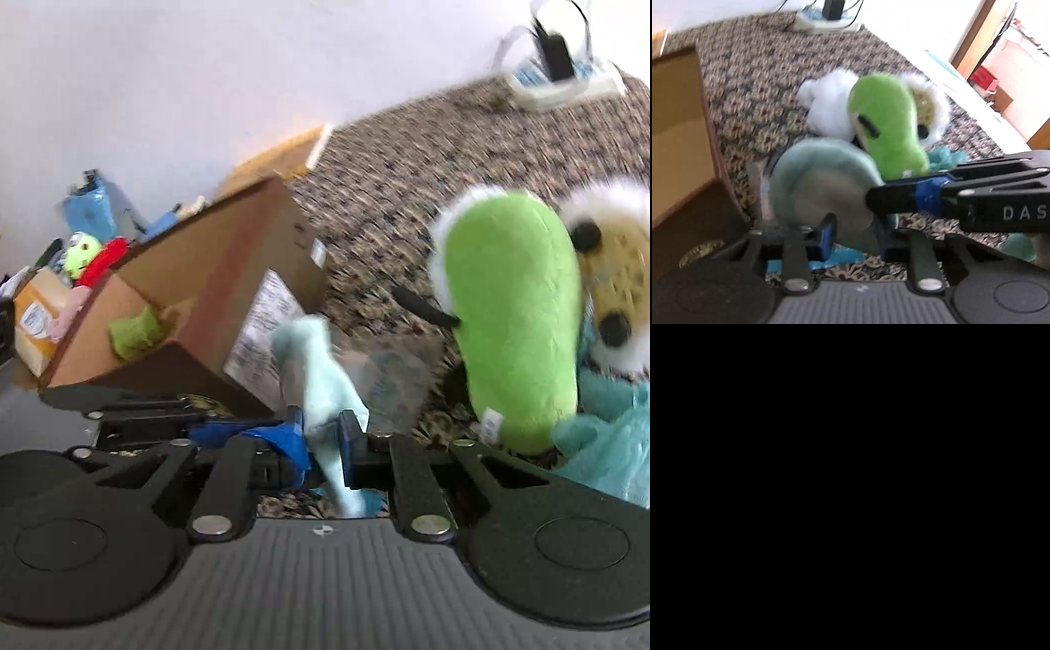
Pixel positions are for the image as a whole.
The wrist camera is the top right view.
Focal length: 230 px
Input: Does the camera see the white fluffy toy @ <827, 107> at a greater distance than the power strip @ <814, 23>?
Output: no
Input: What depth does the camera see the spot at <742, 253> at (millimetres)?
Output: 81 millimetres from the camera.
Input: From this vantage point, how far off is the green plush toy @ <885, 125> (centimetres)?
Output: 22.8 centimetres or so.
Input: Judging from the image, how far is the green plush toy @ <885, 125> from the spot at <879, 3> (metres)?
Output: Estimated: 0.778 metres.
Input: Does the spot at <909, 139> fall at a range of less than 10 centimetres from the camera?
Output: no
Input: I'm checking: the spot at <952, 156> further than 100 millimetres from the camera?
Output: yes
